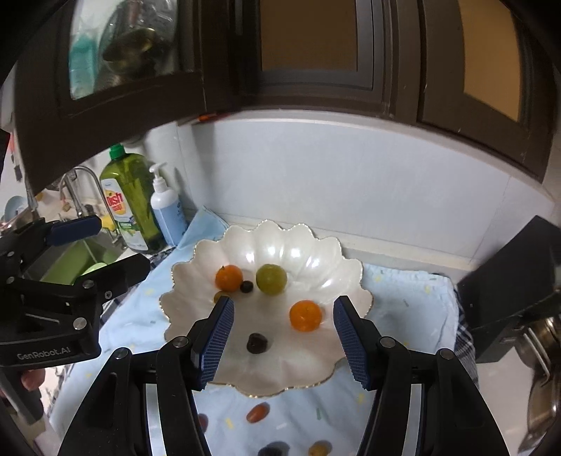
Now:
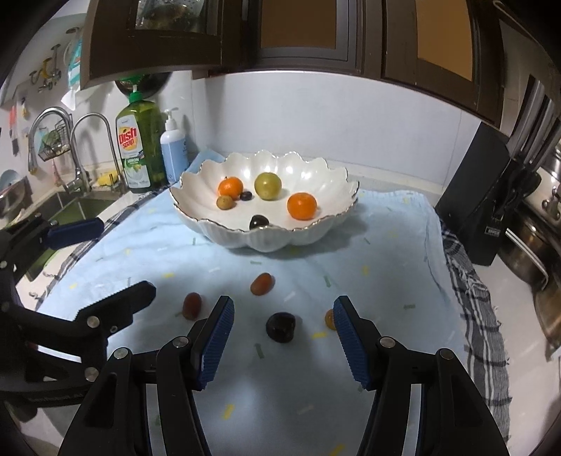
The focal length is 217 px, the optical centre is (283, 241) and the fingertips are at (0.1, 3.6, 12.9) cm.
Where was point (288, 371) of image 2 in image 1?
out of view
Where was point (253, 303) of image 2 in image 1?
[247, 431]
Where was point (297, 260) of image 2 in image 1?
[293, 386]
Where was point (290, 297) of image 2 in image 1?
[282, 427]
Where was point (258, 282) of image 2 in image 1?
[253, 412]
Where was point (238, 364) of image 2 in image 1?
out of view
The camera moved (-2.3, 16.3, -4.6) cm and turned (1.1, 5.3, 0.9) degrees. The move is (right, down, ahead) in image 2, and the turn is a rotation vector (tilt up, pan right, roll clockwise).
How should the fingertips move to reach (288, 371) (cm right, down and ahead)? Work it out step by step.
Match in image 1: out of view, so can't triangulate
Estimated depth: about 16.2 cm
Right of the camera: about 0.4 cm
Down from the camera: about 11.2 cm
From the fingertips = (right, down, depth) - fingertips = (0.4, 11.2, 16.2) - (0.1, 3.6, 12.9) = (0.3, 7.6, 3.3) cm
Between the fingers? no
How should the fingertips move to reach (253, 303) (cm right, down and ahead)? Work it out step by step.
Match in image 1: (247, 431)
Lens distortion: too large to triangulate
Estimated depth: about 21.9 cm
Right of the camera: about -3.2 cm
Down from the camera: about 6.6 cm
From the fingertips = (right, down, depth) - fingertips = (-3.2, 6.6, 21.9) - (0.1, 3.6, 12.9) = (-3.3, 3.0, 9.0) cm
Between the fingers? no
